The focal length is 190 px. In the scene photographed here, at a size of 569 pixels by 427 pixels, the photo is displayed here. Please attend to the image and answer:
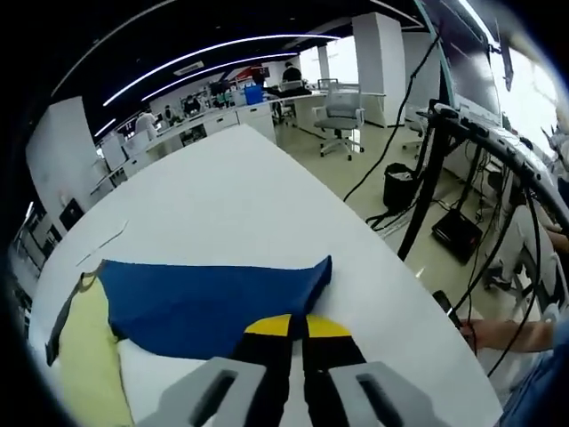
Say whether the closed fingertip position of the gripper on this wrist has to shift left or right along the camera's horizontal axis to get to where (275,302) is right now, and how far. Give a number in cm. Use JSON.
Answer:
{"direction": "left", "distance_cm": 2.8}

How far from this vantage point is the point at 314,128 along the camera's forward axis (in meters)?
2.674

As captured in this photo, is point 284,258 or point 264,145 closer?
point 284,258

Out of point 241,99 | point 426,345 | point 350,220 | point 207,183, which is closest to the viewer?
point 426,345

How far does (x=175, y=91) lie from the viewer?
3563 millimetres

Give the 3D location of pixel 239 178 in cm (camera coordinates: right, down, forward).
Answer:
(-11.1, -10.1, 36.6)

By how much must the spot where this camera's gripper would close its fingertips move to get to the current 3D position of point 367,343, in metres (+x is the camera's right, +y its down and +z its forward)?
(0.052, 0.045, 0.004)

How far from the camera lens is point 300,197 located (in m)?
0.289

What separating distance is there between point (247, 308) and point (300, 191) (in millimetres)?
198

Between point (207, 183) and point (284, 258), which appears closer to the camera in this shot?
point (284, 258)

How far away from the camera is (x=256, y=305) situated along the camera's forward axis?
0.165 metres

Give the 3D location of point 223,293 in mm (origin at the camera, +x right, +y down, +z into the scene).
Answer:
(-74, 69, 181)

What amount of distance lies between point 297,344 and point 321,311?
39 mm

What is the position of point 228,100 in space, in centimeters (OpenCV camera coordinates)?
(-172.8, -337.2, 395.8)

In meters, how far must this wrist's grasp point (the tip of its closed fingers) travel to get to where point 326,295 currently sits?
0.050

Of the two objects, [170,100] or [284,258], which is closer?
[284,258]

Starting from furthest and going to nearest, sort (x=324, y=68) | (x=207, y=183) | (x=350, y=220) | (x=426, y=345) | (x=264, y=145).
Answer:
(x=324, y=68) > (x=264, y=145) > (x=207, y=183) > (x=350, y=220) > (x=426, y=345)

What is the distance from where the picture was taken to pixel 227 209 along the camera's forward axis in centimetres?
29.5

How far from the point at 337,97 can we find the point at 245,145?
2.110 meters

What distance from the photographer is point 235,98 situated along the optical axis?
6.809 feet

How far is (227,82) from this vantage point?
149.24 inches

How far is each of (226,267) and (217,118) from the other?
2.141m

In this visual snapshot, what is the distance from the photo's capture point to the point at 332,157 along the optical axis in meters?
2.075

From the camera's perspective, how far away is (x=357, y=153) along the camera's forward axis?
2108 mm

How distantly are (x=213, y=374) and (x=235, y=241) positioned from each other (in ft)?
0.662

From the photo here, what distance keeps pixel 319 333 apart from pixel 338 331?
0.035 feet

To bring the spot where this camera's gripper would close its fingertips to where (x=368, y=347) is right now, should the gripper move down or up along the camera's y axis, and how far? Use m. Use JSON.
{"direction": "down", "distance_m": 0.048}
